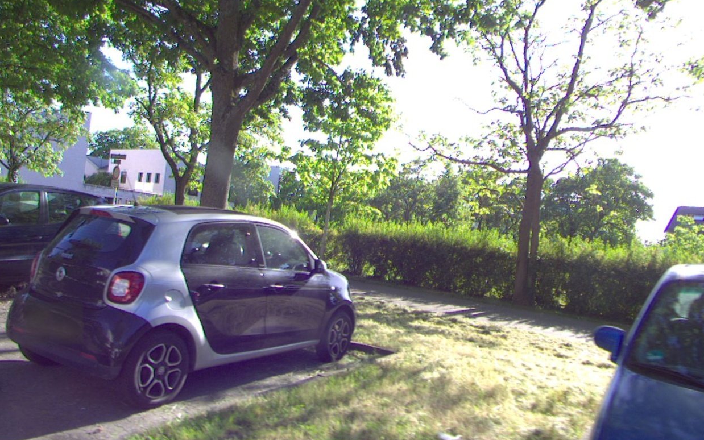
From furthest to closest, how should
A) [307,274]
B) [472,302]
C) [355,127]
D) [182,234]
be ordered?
[355,127] → [472,302] → [307,274] → [182,234]

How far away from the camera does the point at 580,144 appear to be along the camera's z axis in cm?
1707

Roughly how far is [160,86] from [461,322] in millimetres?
18120

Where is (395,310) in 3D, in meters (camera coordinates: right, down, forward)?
(0.87, 1.74, 11.16)

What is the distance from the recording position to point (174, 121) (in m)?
21.6

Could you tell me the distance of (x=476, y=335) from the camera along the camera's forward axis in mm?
8941

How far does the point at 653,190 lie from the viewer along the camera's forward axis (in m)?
51.2

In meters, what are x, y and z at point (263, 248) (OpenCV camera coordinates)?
(-0.85, 0.26, 5.40)

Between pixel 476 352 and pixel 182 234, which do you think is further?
pixel 476 352

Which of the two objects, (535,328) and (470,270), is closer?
(535,328)

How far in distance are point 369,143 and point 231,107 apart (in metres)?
7.45

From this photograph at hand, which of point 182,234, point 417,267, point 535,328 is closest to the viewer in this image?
point 182,234

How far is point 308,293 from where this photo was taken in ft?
19.2

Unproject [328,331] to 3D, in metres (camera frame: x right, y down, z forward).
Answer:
(-0.25, 1.18, 6.13)

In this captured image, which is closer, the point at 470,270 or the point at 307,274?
the point at 307,274

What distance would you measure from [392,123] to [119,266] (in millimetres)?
11701

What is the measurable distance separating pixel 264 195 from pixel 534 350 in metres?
61.6

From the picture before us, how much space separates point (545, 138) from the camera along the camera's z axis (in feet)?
47.0

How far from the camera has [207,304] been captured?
464cm

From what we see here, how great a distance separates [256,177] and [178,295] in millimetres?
68668

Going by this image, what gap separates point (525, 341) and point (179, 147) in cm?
1645

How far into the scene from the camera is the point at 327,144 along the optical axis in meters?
19.8

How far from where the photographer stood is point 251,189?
69.1 meters
